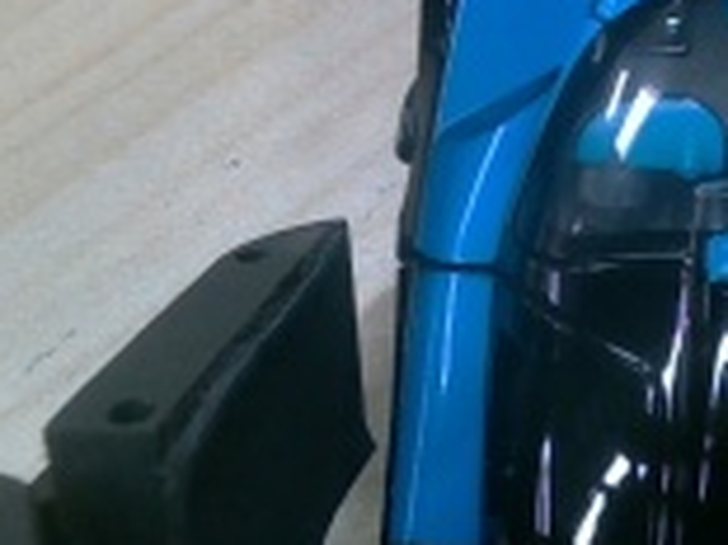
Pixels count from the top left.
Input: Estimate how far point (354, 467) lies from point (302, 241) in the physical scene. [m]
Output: 0.020
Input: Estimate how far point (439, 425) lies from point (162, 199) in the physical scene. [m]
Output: 0.057
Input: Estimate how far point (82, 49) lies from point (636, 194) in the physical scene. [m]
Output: 0.078
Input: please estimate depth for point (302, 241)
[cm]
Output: 8.9
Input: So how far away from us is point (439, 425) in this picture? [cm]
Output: 7.9
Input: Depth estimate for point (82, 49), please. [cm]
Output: 13.0
